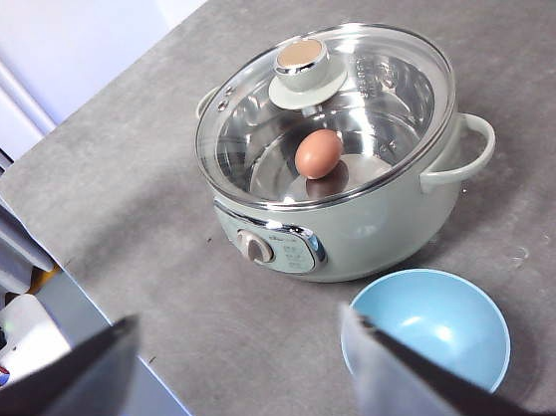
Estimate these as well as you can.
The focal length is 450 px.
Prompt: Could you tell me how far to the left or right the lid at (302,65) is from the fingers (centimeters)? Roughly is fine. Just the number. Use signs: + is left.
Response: -5

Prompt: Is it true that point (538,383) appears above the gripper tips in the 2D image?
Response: no

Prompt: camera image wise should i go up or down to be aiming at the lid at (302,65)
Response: up

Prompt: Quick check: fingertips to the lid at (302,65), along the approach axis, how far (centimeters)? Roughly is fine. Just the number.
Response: 28

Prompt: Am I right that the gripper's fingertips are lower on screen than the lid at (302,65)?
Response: yes

